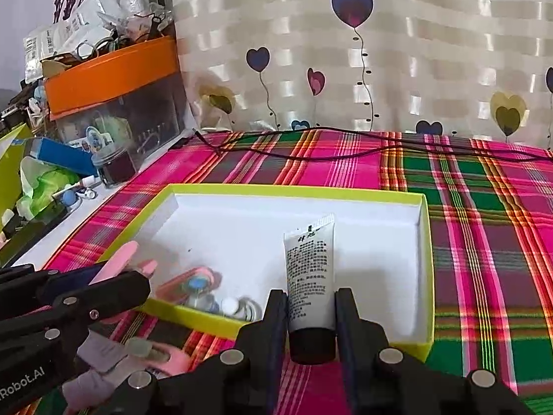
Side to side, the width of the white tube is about 0.020 metres.
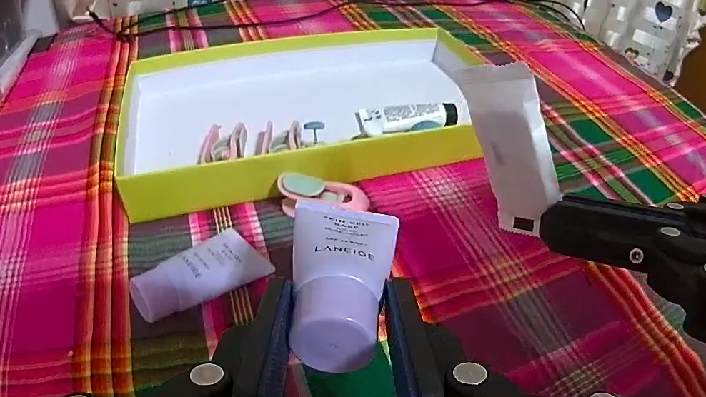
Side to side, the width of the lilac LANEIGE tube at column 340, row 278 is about 0.025 metres.
